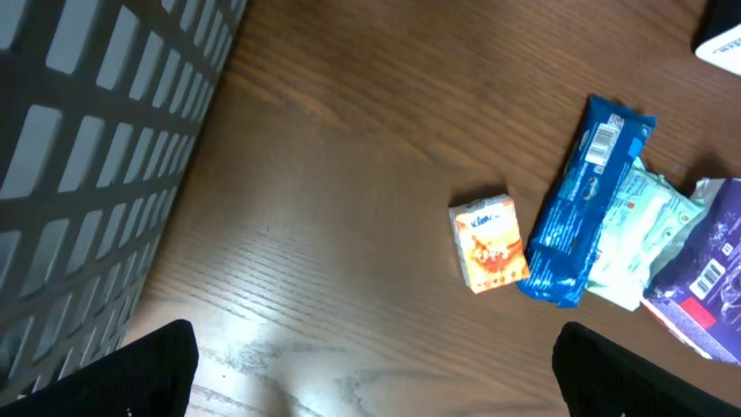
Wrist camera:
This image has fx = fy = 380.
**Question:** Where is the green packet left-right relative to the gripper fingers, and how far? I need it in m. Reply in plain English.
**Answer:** 0.242m to the right or so.

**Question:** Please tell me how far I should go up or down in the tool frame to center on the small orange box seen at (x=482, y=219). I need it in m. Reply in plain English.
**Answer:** The gripper should go 0.073m down.

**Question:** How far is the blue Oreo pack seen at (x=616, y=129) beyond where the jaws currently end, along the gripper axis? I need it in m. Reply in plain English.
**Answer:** The blue Oreo pack is 0.247m ahead.

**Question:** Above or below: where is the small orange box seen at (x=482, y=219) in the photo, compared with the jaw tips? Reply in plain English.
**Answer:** The small orange box seen at (x=482, y=219) appears above the jaw tips in the photo.

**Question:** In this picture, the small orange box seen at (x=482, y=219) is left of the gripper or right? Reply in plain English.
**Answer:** Hmm, right.

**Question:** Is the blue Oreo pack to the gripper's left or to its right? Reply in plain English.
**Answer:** Right.

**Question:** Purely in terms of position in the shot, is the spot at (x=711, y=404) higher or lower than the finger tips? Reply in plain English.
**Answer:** The spot at (x=711, y=404) is lower in the shot.

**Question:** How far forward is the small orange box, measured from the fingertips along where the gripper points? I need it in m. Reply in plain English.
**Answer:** Close to 0.206m.

